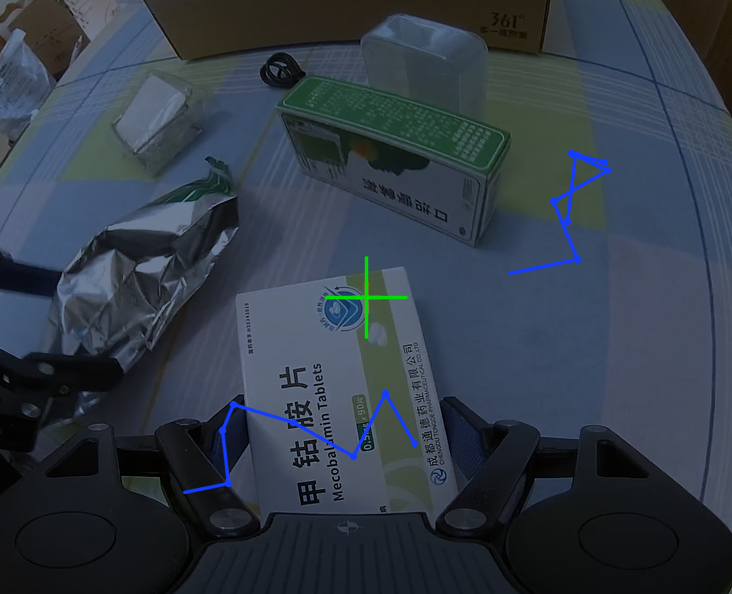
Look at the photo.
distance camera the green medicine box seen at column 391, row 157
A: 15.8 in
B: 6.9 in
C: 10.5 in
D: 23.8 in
B
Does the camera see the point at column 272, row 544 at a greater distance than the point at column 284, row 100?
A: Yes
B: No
B
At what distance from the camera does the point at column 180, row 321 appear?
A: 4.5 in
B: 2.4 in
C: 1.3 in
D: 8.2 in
D
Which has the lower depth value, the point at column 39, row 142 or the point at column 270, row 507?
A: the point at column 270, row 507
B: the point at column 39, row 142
A
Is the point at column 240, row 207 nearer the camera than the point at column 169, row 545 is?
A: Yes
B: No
B
